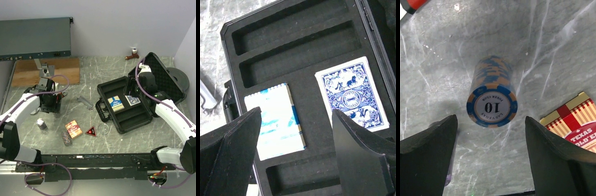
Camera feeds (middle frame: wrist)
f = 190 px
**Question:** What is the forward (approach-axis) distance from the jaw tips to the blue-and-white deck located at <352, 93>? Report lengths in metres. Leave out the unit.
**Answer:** 0.067

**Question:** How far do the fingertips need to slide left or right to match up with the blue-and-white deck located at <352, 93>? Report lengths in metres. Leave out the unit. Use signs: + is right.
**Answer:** 0.066

